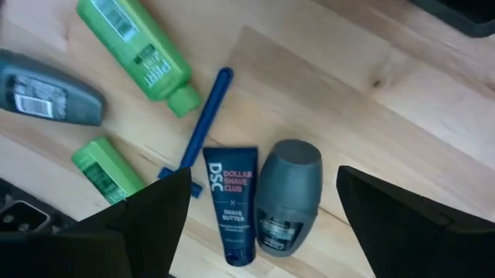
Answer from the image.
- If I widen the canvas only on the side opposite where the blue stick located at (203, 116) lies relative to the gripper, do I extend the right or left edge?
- Right.
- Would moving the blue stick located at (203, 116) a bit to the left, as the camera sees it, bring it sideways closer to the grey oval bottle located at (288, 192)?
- No.
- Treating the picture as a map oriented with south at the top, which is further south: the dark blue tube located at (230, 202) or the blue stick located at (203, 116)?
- The blue stick.
